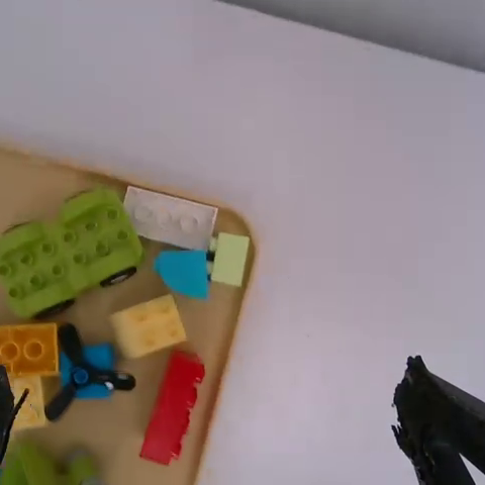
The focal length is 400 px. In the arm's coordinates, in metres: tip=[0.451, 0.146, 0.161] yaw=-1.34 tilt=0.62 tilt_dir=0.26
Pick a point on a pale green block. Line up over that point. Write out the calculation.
Pale green block: at (228, 268)
Where the gripper would land: (207, 339)
Error right in the picture ≈ 0.015 m
Error up in the picture ≈ 0.046 m
Picture right, in the arm's axes = (cos(yaw), sin(yaw)) = (cos(-1.34), sin(-1.34)) = (0.229, -0.973)
Picture up, in the arm's axes = (-sin(yaw), cos(yaw)) = (0.973, 0.229)
Move = error right × picture right + error up × picture up = 0.015 × (0.229, -0.973) + 0.046 × (0.973, 0.229) = (0.048, -0.004) m
New position = tip + move = (0.451, 0.146) + (0.048, -0.004) = (0.499, 0.142) m
Distance to move = √(0.048² + (-0.004)²) = 0.048 m
Lined up to begin with (within 0.02 m)? 0.048 ≥ 0.02, so no
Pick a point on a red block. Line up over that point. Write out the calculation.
Red block: at (186, 371)
Where the gripper would land: (207, 339)
Error right in the picture ≈ -0.014 m
Error up in the picture ≈ -0.018 m
Picture right, in the arm's axes = (cos(yaw), sin(yaw)) = (cos(-1.34), sin(-1.34)) = (0.229, -0.973)
Picture up, in the arm's axes = (-sin(yaw), cos(yaw)) = (0.973, 0.229)
Move = error right × picture right + error up × picture up = -0.014 × (0.229, -0.973) + (-0.018) × (0.973, 0.229) = (-0.021, 0.010) m
New position = tip + move = (0.451, 0.146) + (-0.021, 0.010) = (0.430, 0.156) m
Distance to move = √((-0.021)² + 0.010²) = 0.023 m
Lined up to begin with (within 0.02 m)? 0.023 ≥ 0.02, so no
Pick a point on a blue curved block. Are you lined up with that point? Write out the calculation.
Blue curved block: at (182, 270)
Where the gripper would land: (207, 339)
Error right in the picture ≈ -0.015 m
Error up in the picture ≈ 0.045 m
Picture right, in the arm's axes = (cos(yaw), sin(yaw)) = (cos(-1.34), sin(-1.34)) = (0.229, -0.973)
Picture up, in the arm's axes = (-sin(yaw), cos(yaw)) = (0.973, 0.229)
Move = error right × picture right + error up × picture up = -0.015 × (0.229, -0.973) + 0.045 × (0.973, 0.229) = (0.040, 0.025) m
New position = tip + move = (0.451, 0.146) + (0.040, 0.025) = (0.491, 0.171) m
Distance to move = √(0.040² + 0.025²) = 0.047 m
Lined up (within 0.02 m)? 0.047 ≥ 0.02, so no
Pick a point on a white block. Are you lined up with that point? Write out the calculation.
White block: at (182, 222)
Where the gripper would land: (207, 339)
Error right in the picture ≈ -0.016 m
Error up in the picture ≈ 0.080 m
Picture right, in the arm's axes = (cos(yaw), sin(yaw)) = (cos(-1.34), sin(-1.34)) = (0.229, -0.973)
Picture up, in the arm's axes = (-sin(yaw), cos(yaw)) = (0.973, 0.229)
Move = error right × picture right + error up × picture up = -0.016 × (0.229, -0.973) + 0.080 × (0.973, 0.229) = (0.074, 0.034) m
New position = tip + move = (0.451, 0.146) + (0.074, 0.034) = (0.525, 0.180) m
Distance to move = √(0.074² + 0.034²) = 0.081 m
Lined up (within 0.02 m)? 0.081 ≥ 0.02, so no
